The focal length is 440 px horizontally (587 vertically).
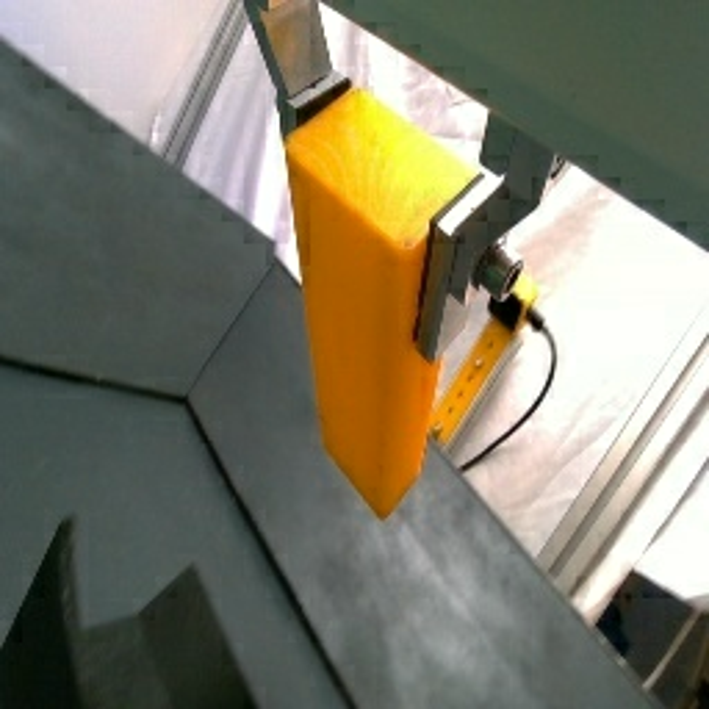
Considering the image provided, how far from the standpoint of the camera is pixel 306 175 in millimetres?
124

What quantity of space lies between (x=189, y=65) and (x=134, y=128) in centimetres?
16.2

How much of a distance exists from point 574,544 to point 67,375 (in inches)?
20.68

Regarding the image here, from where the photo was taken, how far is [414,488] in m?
0.462

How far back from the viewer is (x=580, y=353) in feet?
1.726

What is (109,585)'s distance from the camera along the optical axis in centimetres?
29.0

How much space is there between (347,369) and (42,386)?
341 millimetres

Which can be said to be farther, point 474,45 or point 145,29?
point 145,29

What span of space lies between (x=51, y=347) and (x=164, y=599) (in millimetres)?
220

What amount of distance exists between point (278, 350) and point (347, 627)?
0.268 metres

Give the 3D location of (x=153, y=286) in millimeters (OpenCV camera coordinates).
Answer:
(-213, -59, 479)

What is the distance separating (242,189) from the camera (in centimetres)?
86.7

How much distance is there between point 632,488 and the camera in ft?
1.450

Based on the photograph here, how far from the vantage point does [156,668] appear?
26.4 centimetres

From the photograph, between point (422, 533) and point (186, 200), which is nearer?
point (422, 533)

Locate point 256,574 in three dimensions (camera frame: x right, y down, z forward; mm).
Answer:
(-82, 149, 396)

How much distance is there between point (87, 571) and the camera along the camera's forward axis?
0.940ft

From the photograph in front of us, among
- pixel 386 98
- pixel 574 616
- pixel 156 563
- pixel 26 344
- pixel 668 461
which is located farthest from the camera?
pixel 386 98

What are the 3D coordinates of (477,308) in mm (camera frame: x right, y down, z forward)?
(179, -50, 589)

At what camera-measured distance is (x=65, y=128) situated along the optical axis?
40.8 centimetres

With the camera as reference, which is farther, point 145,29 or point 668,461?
point 145,29

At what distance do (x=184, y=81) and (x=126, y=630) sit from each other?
3.041 feet

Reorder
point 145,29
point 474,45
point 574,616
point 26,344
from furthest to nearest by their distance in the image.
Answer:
point 145,29 > point 574,616 > point 26,344 > point 474,45
